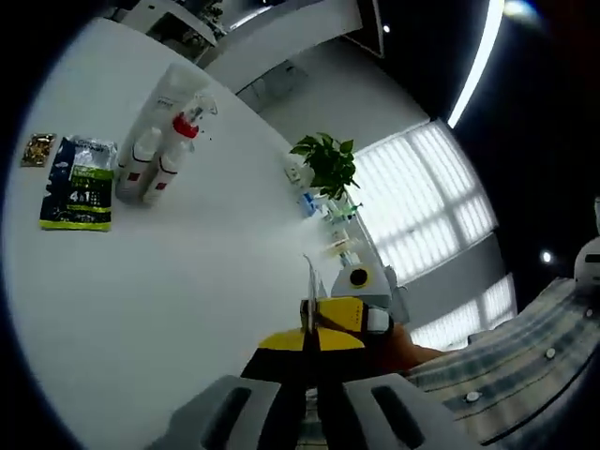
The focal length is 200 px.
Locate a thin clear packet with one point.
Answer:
(312, 293)

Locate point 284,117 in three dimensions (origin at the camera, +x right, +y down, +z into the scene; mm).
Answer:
(-350, -1742, 2499)

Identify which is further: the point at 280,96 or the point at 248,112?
the point at 280,96

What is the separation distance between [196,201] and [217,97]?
621 millimetres

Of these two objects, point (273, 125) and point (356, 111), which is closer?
point (356, 111)

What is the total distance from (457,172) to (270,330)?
8.967 feet

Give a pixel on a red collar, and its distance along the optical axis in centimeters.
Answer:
(185, 128), 18.3 centimeters

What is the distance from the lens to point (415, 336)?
6.913ft

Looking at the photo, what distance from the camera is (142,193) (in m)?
0.197

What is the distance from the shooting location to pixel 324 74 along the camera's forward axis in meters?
2.296

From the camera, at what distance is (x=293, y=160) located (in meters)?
1.294

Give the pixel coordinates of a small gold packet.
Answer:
[38, 150]

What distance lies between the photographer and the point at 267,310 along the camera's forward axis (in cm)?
37.3

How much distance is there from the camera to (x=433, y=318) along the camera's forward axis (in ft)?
6.702

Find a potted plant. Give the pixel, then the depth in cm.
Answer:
[326, 164], 90.7 cm

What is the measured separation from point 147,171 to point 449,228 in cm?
264.8

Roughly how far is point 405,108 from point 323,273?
2.611m

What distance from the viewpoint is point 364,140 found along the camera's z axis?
7.353 ft

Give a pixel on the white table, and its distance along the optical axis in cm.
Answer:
[187,281], 24.2 cm

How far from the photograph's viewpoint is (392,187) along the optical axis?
7.215ft

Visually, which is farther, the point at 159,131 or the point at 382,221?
the point at 382,221

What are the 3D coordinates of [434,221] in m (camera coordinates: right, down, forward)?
(1.524, -0.188, 2.048)
